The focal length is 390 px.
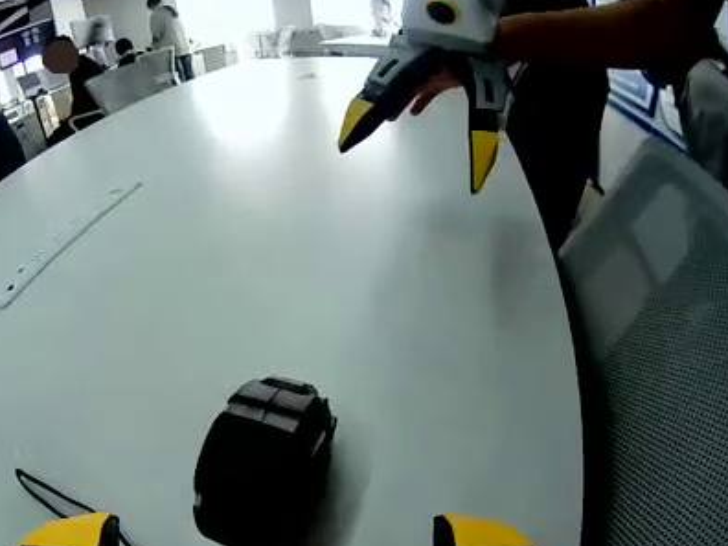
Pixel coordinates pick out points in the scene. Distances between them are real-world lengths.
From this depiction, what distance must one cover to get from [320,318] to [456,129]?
1.990 feet

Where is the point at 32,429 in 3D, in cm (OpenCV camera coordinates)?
(-24.9, 10.9, 19.6)

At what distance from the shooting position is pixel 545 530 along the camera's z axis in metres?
0.18

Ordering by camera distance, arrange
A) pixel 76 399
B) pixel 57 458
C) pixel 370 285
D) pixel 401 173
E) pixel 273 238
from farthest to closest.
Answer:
pixel 401 173 > pixel 273 238 > pixel 370 285 > pixel 76 399 > pixel 57 458

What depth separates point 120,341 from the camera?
0.27 metres

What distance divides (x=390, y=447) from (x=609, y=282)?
0.28m

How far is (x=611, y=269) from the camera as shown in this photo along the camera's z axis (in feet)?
1.12

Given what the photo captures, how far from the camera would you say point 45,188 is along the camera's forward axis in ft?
1.85

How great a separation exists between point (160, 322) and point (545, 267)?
38.0 cm

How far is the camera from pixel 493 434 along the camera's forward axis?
23.2 cm

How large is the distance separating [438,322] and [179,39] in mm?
4979

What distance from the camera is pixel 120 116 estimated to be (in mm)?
977

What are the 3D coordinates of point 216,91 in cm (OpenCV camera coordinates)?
(-44.7, -61.7, 111.2)

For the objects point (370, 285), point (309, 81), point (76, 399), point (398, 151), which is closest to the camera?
point (76, 399)

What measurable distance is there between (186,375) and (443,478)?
19.2cm

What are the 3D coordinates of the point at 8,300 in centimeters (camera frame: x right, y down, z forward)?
(-40.2, 1.1, 30.8)

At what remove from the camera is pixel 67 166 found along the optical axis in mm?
655

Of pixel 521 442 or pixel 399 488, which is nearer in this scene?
pixel 399 488

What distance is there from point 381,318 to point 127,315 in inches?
8.77

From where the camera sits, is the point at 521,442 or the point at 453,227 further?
the point at 453,227

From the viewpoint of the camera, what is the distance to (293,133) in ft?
2.25

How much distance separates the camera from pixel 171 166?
0.57 metres

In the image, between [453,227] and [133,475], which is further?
[453,227]
